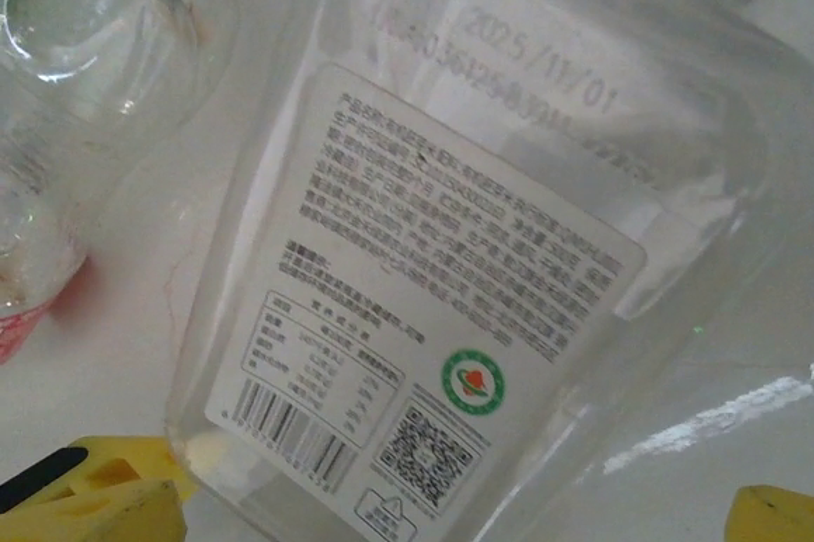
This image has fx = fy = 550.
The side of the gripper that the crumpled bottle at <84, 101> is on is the left.
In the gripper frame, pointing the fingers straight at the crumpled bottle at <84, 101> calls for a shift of 11.9 centimeters to the left and 5.4 centimeters up.
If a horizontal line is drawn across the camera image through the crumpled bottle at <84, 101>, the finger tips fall below it.
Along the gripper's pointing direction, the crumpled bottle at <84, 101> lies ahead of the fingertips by 11.8 centimeters.
